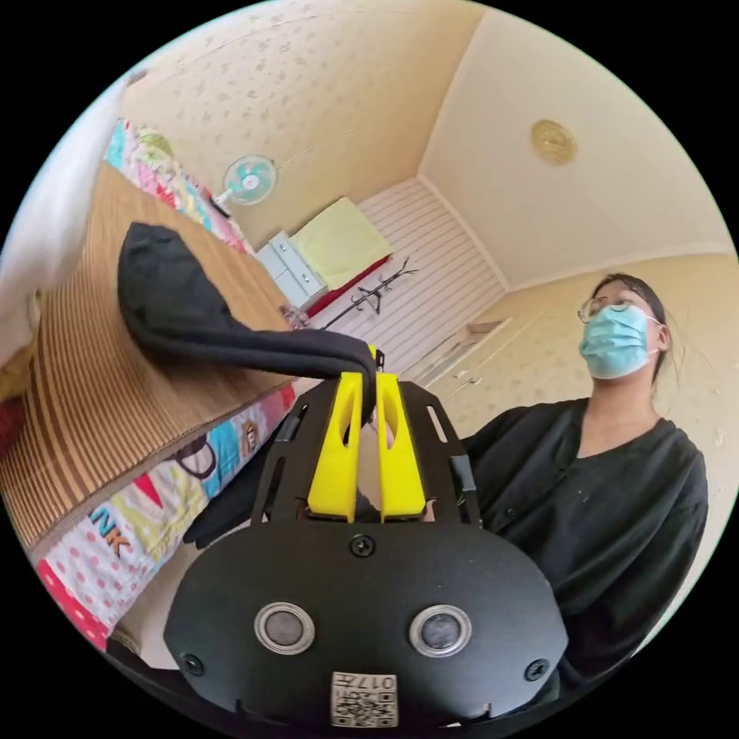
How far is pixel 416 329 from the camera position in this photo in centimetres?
273.2

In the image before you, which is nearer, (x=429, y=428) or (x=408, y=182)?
(x=429, y=428)

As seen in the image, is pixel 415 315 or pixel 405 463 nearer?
pixel 405 463

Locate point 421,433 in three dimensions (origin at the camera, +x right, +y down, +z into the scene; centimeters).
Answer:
(1.9, 2.3, 8.4)

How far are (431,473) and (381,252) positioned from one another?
8.483 feet

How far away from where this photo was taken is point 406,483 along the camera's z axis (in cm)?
6.7

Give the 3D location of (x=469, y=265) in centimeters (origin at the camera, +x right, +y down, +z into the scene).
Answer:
(130.9, -149.5, 254.3)

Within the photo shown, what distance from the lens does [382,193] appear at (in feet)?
7.411

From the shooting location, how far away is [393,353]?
2.801m

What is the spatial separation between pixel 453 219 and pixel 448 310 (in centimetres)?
131.6

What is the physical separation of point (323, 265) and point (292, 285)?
42.7 centimetres

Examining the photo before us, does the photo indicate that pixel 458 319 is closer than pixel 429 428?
No

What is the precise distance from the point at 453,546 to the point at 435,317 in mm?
2895

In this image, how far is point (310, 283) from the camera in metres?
2.121

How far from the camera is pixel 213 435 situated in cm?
31.2

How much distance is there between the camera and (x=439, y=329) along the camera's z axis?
9.046ft

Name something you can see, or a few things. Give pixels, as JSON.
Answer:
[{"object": "small fan", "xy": [249, 179]}, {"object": "black long pants", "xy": [192, 324]}, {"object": "striped bamboo mat", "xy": [92, 401]}, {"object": "person", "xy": [615, 461]}]

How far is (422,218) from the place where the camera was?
238.0 cm
